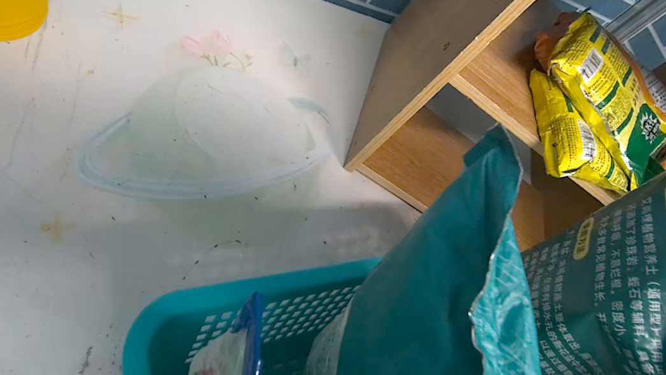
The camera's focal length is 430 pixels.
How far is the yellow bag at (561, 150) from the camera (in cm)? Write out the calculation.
True size ≈ 4.8 cm
Endpoints: (547, 165), (587, 123)
Size in pixels = √((587 - 547)² + (165 - 123)²) = 58 px
Distance = focal length × true size / size in pixels = 430 × 4.8 / 58 = 35.6 cm
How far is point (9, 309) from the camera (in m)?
0.297
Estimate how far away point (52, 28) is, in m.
0.395
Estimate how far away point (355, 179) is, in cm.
50.6
